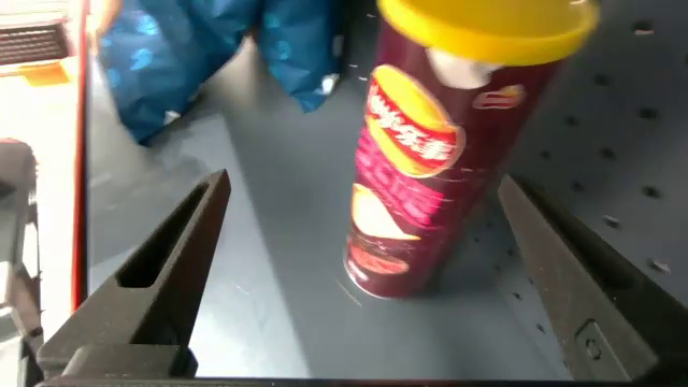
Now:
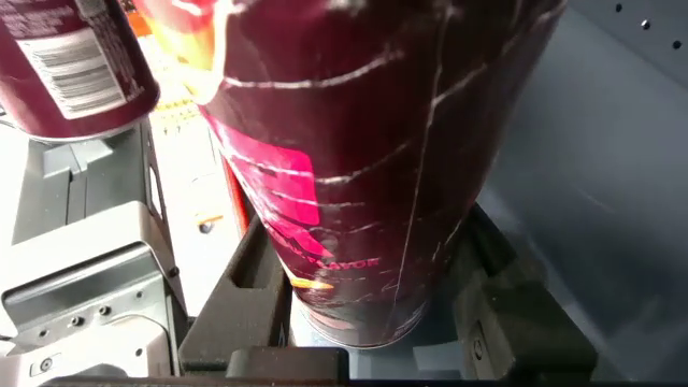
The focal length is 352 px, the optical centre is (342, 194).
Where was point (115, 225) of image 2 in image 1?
out of view
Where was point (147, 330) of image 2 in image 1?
out of view
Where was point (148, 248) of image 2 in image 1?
[10, 311]
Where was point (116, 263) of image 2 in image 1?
out of view
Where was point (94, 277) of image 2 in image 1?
out of view
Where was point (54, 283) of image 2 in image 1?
out of view
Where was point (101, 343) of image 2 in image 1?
out of view
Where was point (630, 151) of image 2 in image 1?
hidden
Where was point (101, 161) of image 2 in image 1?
out of view
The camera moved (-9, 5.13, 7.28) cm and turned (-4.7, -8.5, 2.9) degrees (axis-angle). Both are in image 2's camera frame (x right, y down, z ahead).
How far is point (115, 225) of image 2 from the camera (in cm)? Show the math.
In image 1: out of view, so can't triangulate
Estimated depth ~ 34.6 cm
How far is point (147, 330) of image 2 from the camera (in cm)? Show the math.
In image 1: out of view, so can't triangulate
Estimated depth ~ 31.4 cm
